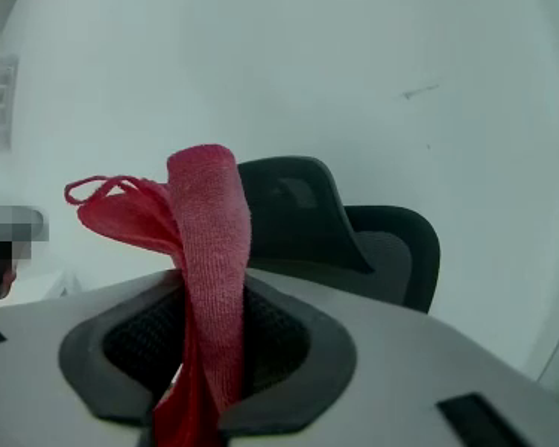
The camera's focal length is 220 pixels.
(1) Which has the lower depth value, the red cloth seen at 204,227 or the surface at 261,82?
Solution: The red cloth seen at 204,227
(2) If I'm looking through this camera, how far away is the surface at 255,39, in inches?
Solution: 14.4 in
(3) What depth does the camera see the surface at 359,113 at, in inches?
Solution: 15.7 in
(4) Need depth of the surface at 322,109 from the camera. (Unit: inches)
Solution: 16.0 in
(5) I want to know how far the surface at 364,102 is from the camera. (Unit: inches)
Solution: 15.2 in
